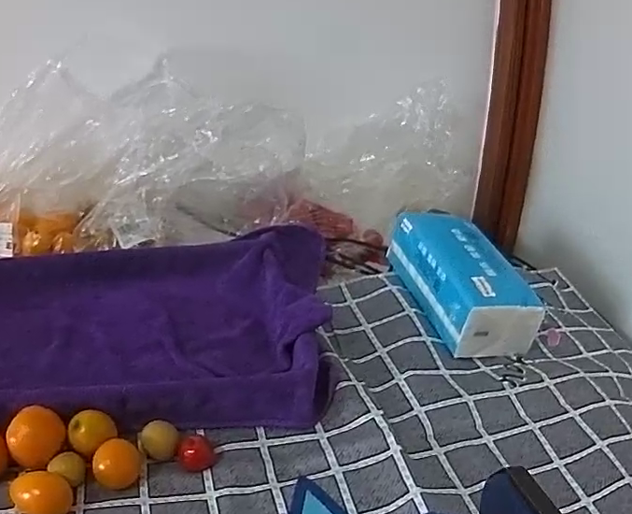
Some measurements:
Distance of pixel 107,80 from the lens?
Maybe 24.4 in.
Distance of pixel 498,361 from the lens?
Maybe 19.0 in.
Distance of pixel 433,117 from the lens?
Maybe 25.4 in.
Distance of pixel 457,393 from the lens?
Maybe 16.9 in.
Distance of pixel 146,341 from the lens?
Maybe 18.2 in.
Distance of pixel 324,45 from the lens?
Maybe 26.4 in.
